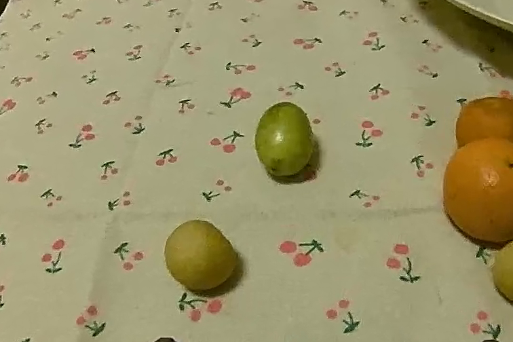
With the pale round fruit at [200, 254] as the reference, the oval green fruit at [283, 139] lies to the right in the picture.
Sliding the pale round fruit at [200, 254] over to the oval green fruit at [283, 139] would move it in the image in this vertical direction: up.
